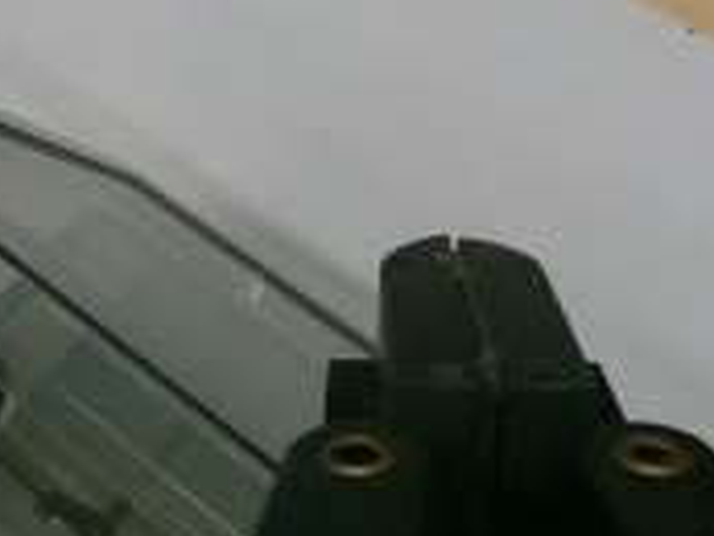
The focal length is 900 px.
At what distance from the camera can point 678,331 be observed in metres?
0.262

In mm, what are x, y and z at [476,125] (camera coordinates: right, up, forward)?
(40, 48, 299)

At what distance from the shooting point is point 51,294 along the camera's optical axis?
92 mm

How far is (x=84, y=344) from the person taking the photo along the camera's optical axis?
91 mm

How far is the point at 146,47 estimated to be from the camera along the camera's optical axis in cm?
32.4

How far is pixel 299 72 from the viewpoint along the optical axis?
31.4 centimetres

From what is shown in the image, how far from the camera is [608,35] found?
310 millimetres

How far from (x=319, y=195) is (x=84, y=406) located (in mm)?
206

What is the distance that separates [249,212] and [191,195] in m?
0.021

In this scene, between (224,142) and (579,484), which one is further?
(224,142)

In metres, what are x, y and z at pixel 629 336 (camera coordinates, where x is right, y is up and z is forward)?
(0.080, -0.020, 0.262)

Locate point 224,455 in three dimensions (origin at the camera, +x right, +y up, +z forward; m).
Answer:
(-0.013, -0.018, 0.088)

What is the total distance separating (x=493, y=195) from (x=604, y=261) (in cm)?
4.1

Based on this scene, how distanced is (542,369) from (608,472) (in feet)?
0.044

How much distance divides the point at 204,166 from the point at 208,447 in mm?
221

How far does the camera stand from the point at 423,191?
290 mm

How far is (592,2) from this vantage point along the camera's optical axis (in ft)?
1.039

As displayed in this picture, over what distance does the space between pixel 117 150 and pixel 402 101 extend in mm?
98

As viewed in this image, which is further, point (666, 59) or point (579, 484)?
point (666, 59)

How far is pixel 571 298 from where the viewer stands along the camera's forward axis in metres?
0.269
